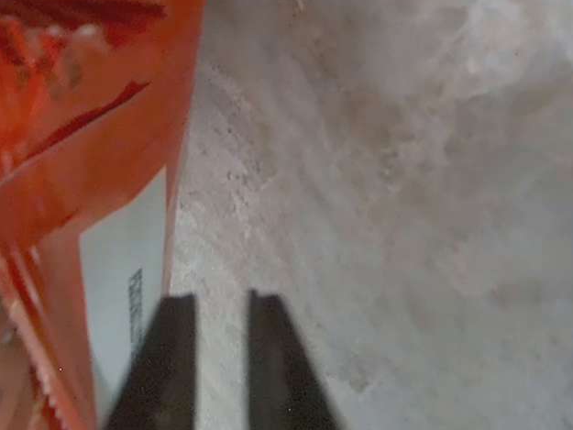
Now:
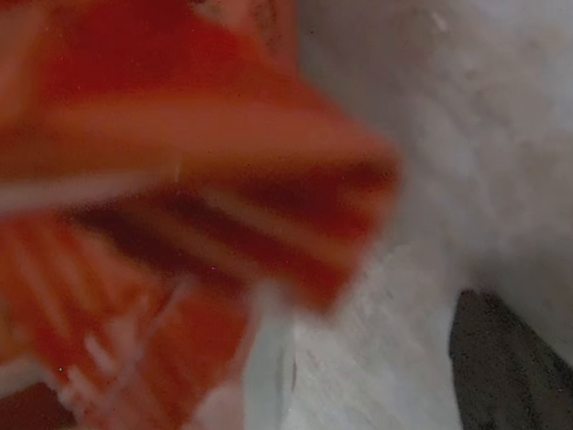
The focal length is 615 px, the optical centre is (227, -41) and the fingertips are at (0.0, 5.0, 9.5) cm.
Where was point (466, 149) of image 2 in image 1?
[312, 97]
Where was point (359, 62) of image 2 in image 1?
[250, 30]
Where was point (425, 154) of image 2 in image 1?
[288, 101]
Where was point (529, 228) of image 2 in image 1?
[348, 155]
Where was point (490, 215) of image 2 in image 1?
[326, 147]
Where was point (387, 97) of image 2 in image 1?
[268, 57]
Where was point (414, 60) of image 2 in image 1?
[284, 30]
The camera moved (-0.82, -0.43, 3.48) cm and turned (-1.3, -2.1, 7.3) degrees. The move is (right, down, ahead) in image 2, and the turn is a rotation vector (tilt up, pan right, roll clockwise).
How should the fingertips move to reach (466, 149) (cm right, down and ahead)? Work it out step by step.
Same point in image 1: (312, 97)
Lens distortion: small
With the camera's turn undone = (312, 97) rotated by (1.3, 2.1, -7.3) degrees = (351, 70)
Shift in x = 351 - 466 = -115 px
Pixels from centre = 351 - 227 = 124 px
Depth = (focal length · move right - pixels from centre · move ahead) / shift = (615 · (-0.82) - 124 · 3.48) / (-115) = (-504.3 - 431.52) / (-115) = -935.82 / (-115) = 8.1 cm
Right of the camera = (x - centre x) · depth / focal length = (466 - 227) · 8.1 / 615 = 3.1 cm
Down from the camera = (y - centre y) · depth / focal length = (149 - (-41)) · 8.1 / 615 = 2.5 cm
From the fingertips = (right, down, depth) - fingertips = (3.1, 2.5, 8.1) - (0.0, 5.0, 9.5) = (3.1, -2.5, -1.4) cm
If I closed now, would that point be between the fingertips? no
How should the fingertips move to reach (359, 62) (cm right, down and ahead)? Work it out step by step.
Same point in image 1: (250, 30)
Lens distortion: small
With the camera's turn undone = (250, 30) rotated by (1.3, 2.1, -7.3) degrees = (280, 11)
Shift in x = 280 - 359 = -79 px
Pixels from centre = 280 - 227 = 53 px
Depth = (focal length · move right - pixels from centre · move ahead) / shift = (615 · (-0.82) - 53 · 3.48) / (-79) = (-504.3 - 184.44) / (-79) = -688.74 / (-79) = 8.7 cm
Right of the camera = (x - centre x) · depth / focal length = (359 - 227) · 8.7 / 615 = 1.9 cm
Down from the camera = (y - centre y) · depth / focal length = (62 - (-41)) · 8.7 / 615 = 1.5 cm
From the fingertips = (right, down, depth) - fingertips = (1.9, 1.5, 8.7) - (0.0, 5.0, 9.5) = (1.9, -3.5, -0.8) cm
If I closed now, would that point be between the fingertips? no
